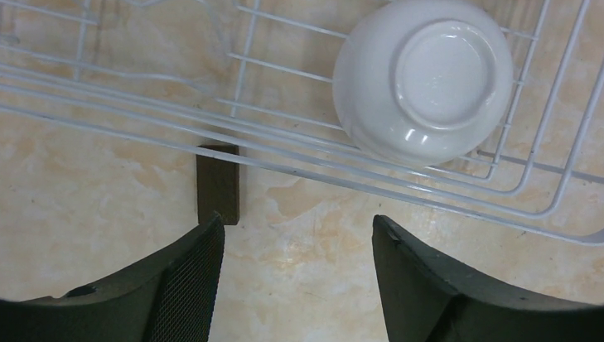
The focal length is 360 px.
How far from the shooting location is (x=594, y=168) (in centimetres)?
28.5

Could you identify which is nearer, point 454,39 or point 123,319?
point 123,319

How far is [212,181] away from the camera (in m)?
0.264

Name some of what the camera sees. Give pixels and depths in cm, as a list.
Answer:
- white bowl [423, 79]: 19.6 cm
- dark block [216, 182]: 26.5 cm

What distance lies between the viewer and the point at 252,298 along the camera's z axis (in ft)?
0.961

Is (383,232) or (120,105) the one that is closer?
(383,232)

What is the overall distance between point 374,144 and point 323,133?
62mm

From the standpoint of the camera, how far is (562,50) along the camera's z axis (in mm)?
272

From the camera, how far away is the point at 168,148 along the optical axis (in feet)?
0.903

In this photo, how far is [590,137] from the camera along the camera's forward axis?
0.923 ft

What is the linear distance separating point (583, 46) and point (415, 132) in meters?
0.179

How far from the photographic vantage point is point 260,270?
29.0cm

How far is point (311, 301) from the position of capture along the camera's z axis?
0.966 ft

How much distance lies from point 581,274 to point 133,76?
0.393m

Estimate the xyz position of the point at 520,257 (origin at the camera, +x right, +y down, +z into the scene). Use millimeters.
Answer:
(180, 72, 293)

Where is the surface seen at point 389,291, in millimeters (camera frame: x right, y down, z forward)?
(29, 40, 119)

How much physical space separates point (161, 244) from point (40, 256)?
0.329 ft

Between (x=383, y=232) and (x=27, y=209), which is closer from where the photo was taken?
(x=383, y=232)
